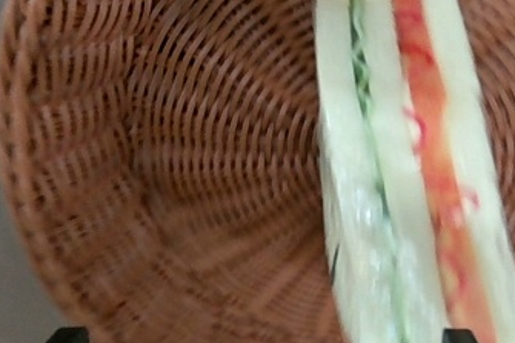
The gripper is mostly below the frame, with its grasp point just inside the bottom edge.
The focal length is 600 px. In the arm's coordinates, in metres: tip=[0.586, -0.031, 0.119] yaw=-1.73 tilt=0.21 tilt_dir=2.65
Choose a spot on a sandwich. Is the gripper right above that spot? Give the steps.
Sandwich: pixel (411, 216)
Going straight down, the gripper lands at: (302, 177)
Offset right in the picture ≈ 0.040 m
Offset up in the picture ≈ 0.024 m (measured parallel to the ground, though from here the point appears below the landing spot)
Picture right, in the arm's axes = (cos(yaw), sin(yaw)) = (cos(-1.73), sin(-1.73)) = (-0.159, -0.987)
Picture up, in the arm's axes = (-sin(yaw), cos(yaw)) = (0.987, -0.159)
Move = offset right × picture right + offset up × picture up = 0.040 × (-0.159, -0.987) + 0.024 × (0.987, -0.159) = (0.017, -0.043) m
Goal = tip + move = (0.586, -0.031) + (0.017, -0.043) = (0.603, -0.074) m
Distance to move = √(0.017² + (-0.043)²) = 0.046 m
Lined up (within 0.02 m)? 0.046 ≥ 0.02, so no
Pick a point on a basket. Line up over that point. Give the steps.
Basket: pixel (159, 123)
Going straight down, the gripper lands at: (302, 177)
Offset right in the picture ≈ -0.064 m
Offset up in the picture ≈ 0.024 m
Picture right, in the arm's axes = (cos(yaw), sin(yaw)) = (cos(-1.73), sin(-1.73)) = (-0.159, -0.987)
Picture up, in the arm's axes = (-sin(yaw), cos(yaw)) = (0.987, -0.159)
Move = offset right × picture right + offset up × picture up = -0.064 × (-0.159, -0.987) + 0.024 × (0.987, -0.159) = (0.034, 0.059) m
Goal = tip + move = (0.586, -0.031) + (0.034, 0.059) = (0.620, 0.028) m
Distance to move = √(0.034² + 0.059²) = 0.068 m
Lined up to begin with (within 0.02 m)? 0.068 ≥ 0.02, so no
